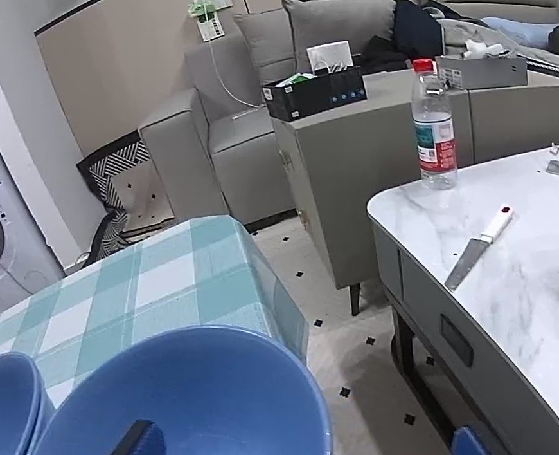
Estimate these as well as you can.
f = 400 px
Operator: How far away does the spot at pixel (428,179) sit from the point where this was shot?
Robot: 64.7 cm
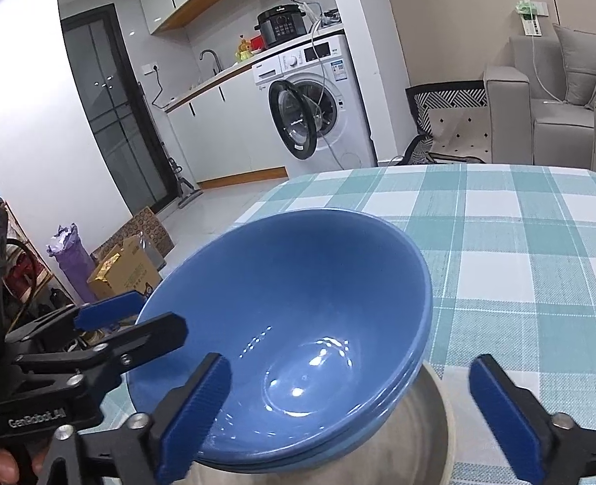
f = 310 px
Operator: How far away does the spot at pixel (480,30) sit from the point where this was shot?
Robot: 123.8 cm
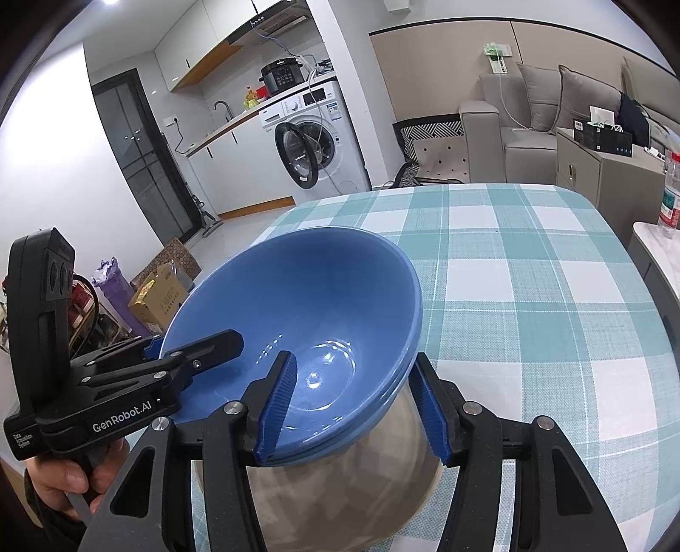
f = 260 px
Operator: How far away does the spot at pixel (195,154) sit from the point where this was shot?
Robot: 194.6 cm
